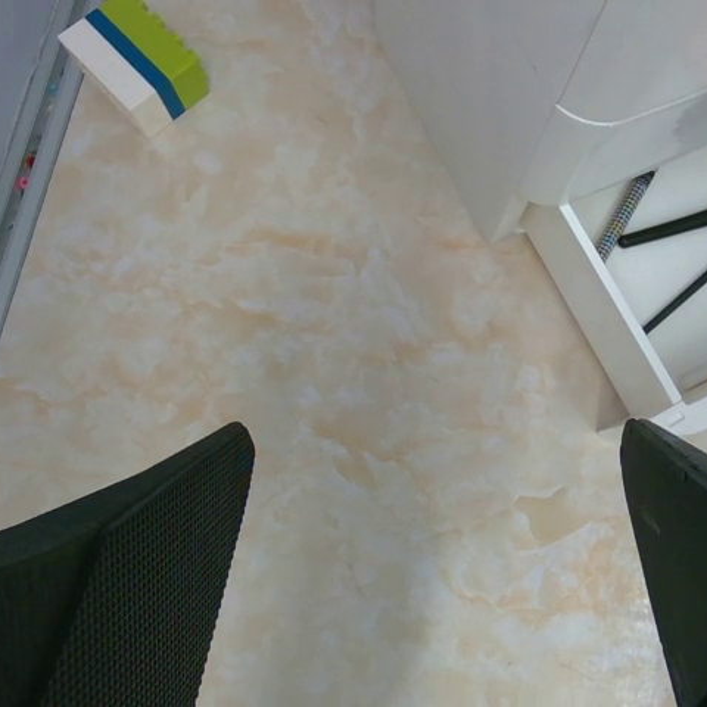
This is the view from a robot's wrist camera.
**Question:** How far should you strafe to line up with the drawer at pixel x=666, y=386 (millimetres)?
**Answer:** Probably 109 millimetres right.

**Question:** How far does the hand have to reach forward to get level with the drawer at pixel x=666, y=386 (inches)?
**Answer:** Around 4.0 inches to go.

